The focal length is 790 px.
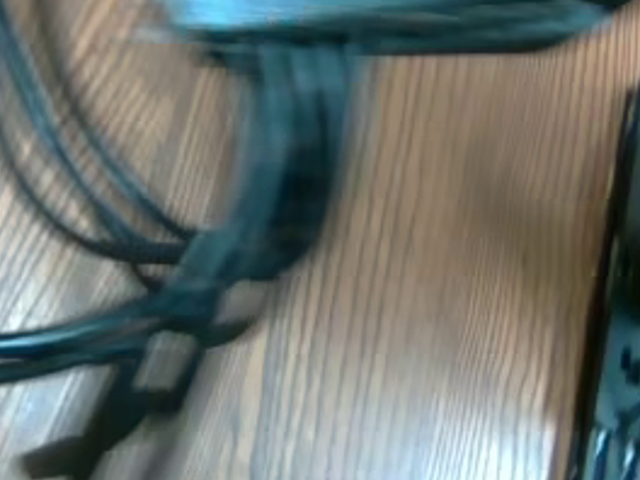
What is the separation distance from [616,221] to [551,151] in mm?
64

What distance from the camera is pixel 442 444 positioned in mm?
470

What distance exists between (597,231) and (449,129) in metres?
0.122

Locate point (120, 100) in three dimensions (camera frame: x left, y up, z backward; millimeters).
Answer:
(121, 84, -469)

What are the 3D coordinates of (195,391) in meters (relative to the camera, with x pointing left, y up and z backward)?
(0.070, -0.084, -0.435)

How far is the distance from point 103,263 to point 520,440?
27.1 cm

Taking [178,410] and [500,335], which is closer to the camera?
[178,410]

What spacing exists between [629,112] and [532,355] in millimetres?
194

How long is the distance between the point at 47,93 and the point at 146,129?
6.2 centimetres

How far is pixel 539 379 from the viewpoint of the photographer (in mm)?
501

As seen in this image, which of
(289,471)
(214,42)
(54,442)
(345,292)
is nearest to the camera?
(214,42)

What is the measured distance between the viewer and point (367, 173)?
504mm

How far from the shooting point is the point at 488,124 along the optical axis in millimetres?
541

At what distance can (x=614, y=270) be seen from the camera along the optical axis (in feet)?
1.676

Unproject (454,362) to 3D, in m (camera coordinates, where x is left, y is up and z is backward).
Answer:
(-0.081, -0.075, -0.487)

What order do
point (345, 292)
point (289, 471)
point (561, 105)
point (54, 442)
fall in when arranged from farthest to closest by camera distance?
point (561, 105) → point (345, 292) → point (289, 471) → point (54, 442)

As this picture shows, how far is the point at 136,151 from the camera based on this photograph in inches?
18.25

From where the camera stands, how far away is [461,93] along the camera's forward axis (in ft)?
1.781

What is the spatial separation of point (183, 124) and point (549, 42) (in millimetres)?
345

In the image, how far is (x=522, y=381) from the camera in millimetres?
497

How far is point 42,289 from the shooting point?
426 millimetres

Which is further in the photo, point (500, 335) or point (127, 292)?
point (500, 335)
